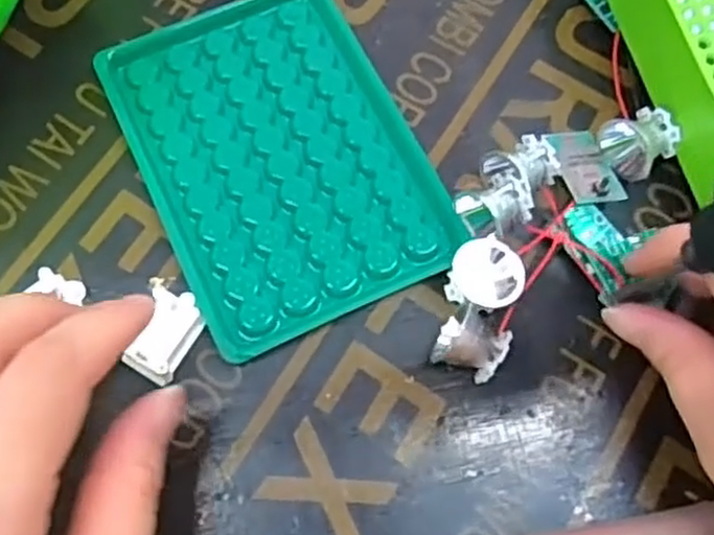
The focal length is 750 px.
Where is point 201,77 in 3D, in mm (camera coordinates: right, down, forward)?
(-59, -72, 275)

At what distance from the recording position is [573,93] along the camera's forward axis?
0.291 metres

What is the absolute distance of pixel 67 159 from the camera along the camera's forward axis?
0.263 meters

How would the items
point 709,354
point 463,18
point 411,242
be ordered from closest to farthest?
1. point 709,354
2. point 411,242
3. point 463,18

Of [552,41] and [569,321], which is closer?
[569,321]

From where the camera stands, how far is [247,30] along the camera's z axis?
0.929 ft

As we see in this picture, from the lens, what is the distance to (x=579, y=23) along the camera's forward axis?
30.1 centimetres

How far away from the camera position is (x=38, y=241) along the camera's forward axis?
25.2 cm

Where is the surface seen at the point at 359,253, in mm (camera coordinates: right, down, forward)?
(0, -5, 262)

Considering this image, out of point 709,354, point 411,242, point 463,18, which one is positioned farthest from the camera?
point 463,18

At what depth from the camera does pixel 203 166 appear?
264 millimetres

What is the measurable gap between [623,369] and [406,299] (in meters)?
0.074

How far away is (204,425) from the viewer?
0.240 meters

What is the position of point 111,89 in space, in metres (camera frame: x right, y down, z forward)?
(-0.091, -0.066, 0.267)

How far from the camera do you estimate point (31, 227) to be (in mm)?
253

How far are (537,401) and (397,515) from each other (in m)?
0.059

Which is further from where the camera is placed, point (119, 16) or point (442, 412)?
point (119, 16)

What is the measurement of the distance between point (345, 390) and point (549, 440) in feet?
0.218

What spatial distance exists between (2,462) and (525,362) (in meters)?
0.168

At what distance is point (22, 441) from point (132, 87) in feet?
0.521

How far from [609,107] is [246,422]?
17.7cm

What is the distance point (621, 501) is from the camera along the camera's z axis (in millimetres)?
249

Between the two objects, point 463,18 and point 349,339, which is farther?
point 463,18
